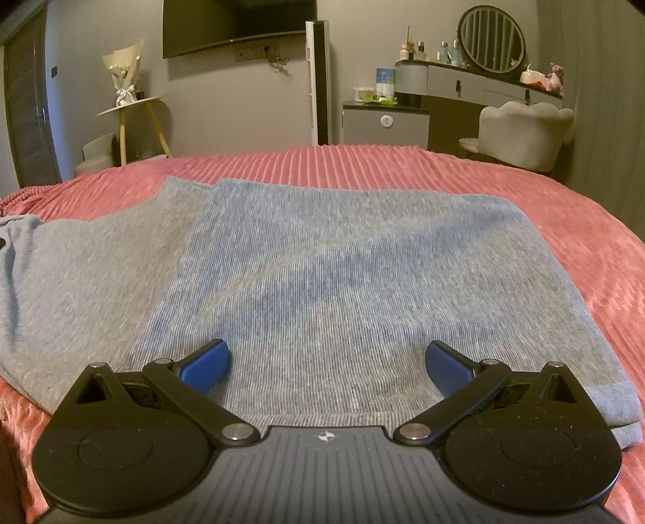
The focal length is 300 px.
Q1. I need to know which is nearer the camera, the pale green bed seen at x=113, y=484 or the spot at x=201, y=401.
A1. I can't tell, because I don't see any pale green bed.

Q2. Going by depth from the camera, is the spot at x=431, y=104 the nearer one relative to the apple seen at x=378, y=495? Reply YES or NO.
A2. The camera can't see the apple from here.

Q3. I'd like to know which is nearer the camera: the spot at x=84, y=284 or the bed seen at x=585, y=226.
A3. The spot at x=84, y=284

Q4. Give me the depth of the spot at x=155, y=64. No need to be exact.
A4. 1450 millimeters

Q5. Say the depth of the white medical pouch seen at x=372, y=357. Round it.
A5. This photo doesn't show any white medical pouch.

